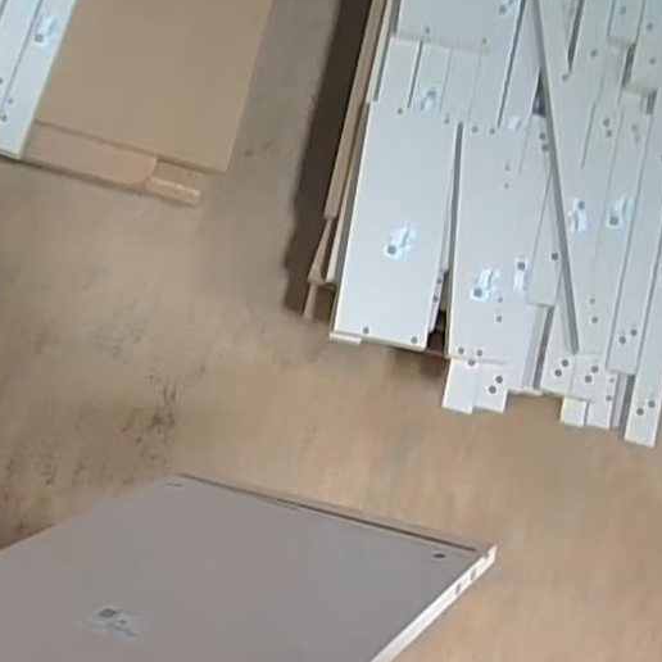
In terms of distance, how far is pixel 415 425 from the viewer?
5.027 ft

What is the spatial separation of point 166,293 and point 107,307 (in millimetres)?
115

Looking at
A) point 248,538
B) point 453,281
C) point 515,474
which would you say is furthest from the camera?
point 515,474

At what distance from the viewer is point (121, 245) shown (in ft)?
4.933

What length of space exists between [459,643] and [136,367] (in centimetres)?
79.3

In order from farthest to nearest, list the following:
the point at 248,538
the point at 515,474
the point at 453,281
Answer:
the point at 515,474
the point at 453,281
the point at 248,538

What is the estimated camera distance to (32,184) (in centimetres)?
148.9

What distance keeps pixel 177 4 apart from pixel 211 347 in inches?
23.67

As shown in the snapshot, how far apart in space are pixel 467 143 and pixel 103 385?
0.757 m

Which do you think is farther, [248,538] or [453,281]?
[453,281]

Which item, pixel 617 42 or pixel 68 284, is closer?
pixel 68 284

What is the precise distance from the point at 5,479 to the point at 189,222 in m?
0.591

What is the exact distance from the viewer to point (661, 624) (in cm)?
151.4

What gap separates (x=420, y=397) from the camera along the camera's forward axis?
5.084 feet

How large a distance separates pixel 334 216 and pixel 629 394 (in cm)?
57.5

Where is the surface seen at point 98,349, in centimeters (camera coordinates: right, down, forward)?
(-43.8, 3.6, 145.8)

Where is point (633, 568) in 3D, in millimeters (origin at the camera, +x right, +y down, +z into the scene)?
(562, 457, 1543)

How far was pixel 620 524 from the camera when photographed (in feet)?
5.163

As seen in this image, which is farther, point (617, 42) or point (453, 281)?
point (617, 42)

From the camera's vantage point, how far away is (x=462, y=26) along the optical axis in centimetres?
155.6

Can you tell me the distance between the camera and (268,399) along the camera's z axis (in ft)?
4.894

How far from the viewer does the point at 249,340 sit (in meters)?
1.533

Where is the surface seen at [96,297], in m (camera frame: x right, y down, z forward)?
(-0.443, -0.061, 1.481)
